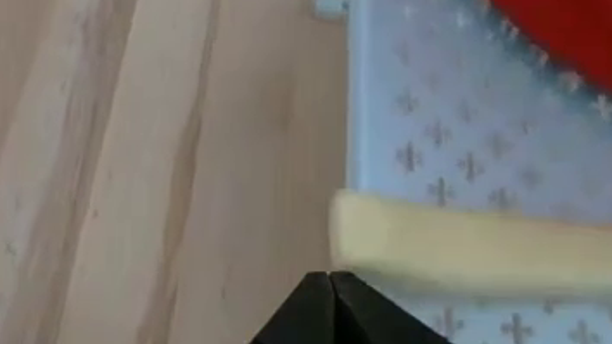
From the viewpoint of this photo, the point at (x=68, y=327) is 23.1 cm away.
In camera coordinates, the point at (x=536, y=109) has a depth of 15.0 cm.
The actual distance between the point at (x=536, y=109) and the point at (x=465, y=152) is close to 2.5 cm.
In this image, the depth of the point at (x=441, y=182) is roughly 13.5 cm.
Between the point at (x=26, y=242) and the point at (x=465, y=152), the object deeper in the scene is the point at (x=26, y=242).
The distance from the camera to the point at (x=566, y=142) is 14.6 cm.
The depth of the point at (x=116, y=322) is 23.6 cm.
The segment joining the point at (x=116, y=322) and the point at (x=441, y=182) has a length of 16.6 cm.
